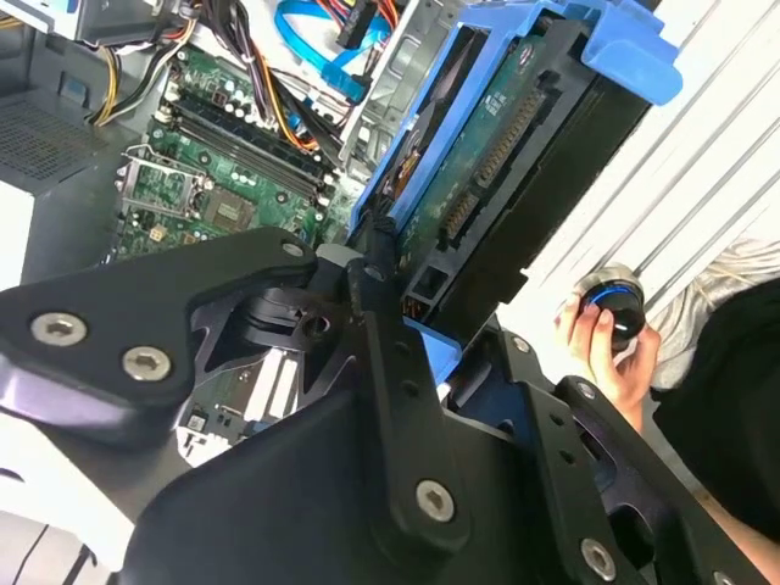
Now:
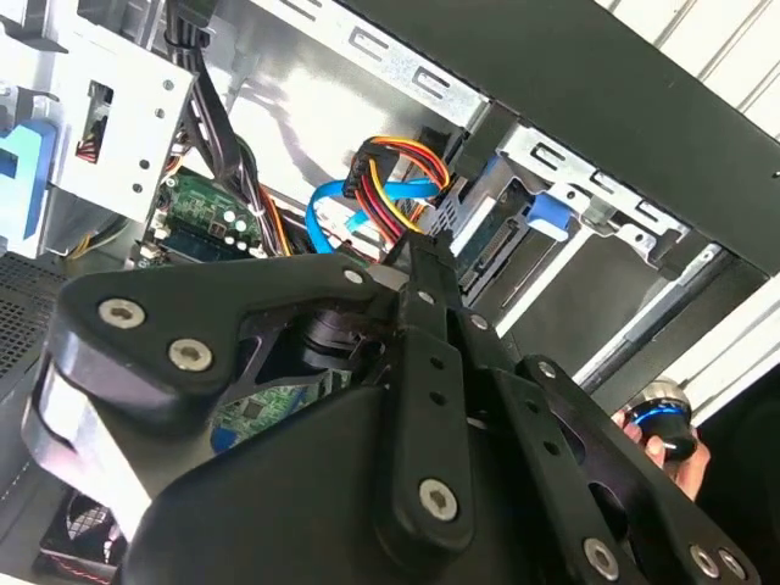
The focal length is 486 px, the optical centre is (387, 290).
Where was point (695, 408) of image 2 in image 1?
[649, 299]
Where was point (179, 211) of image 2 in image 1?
[188, 84]
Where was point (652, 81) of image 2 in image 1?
out of view
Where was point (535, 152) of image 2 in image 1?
out of view
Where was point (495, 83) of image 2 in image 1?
out of view
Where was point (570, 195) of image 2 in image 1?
out of view
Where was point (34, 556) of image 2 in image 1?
hidden
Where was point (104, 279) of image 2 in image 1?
on the gripper
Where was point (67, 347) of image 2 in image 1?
on the gripper
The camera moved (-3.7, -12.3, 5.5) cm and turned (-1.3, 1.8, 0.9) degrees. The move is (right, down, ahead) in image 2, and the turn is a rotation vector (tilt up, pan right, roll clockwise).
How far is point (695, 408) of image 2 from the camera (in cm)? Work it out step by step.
Same point in image 1: (649, 299)
Lens distortion: small
Without the rotation = (649, 299) rotated by (1.3, -1.8, -0.9) degrees = (630, 284)
Shift in y = 284 - 408 = -124 px
Pixels from centre = 284 - 290 = -6 px
Depth = (focal length * move down - pixels from centre * move ahead) / shift = (486 * (-12.3) - (-6) * 5.5) / (-124) = (-5977.8 - (-33)) / (-124) = -5944.8 / (-124) = 47.9 cm
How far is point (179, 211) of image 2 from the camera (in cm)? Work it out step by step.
Same point in image 1: (188, 84)
Lens distortion: small
Without the rotation = (188, 84) rotated by (1.3, -1.8, -0.9) degrees = (164, 71)
Shift in y = 71 - 211 = -140 px
Pixels from centre = 71 - 290 = -219 px
Depth = (focal length * move down - pixels from centre * move ahead) / shift = (486 * (-12.3) - (-219) * 5.5) / (-140) = (-5977.8 - (-1204.5)) / (-140) = -4773.3 / (-140) = 34.1 cm
